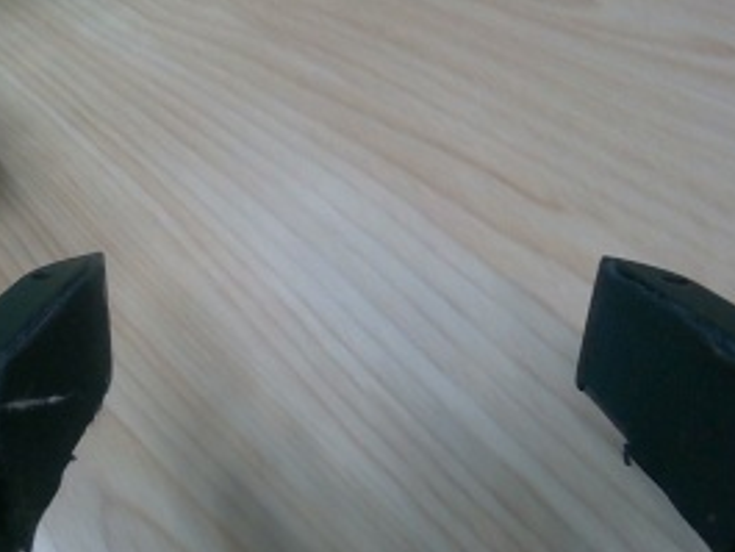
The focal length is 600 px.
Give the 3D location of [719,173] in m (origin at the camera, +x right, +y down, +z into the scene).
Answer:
(0.093, -0.028, 0.175)

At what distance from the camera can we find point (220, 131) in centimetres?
18.4

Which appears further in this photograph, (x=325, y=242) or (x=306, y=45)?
(x=306, y=45)

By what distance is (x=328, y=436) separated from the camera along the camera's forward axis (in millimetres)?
128

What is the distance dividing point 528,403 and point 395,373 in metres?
0.028

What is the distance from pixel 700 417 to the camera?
78 mm

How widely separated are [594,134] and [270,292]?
10.7 cm

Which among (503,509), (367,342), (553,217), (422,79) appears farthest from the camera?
(422,79)

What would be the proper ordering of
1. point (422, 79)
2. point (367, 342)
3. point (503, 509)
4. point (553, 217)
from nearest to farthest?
1. point (503, 509)
2. point (367, 342)
3. point (553, 217)
4. point (422, 79)

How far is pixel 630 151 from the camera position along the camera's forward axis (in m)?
0.181

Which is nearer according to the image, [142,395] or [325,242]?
[142,395]

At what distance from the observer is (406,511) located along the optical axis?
12.0 cm

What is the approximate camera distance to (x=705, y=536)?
0.078 metres

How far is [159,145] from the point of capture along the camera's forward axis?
18.0cm

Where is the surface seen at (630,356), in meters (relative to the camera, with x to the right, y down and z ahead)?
(0.036, 0.011, 0.091)

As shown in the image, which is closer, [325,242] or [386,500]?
[386,500]

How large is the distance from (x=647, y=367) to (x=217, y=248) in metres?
0.106

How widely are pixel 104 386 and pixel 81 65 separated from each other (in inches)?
6.30

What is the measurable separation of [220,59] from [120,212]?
0.075 metres

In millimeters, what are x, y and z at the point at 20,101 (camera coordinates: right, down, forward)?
(-119, -60, 191)

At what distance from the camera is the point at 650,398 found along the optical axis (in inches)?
3.43

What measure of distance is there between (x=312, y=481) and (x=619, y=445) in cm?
6.2

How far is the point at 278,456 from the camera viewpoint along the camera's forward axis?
0.125m
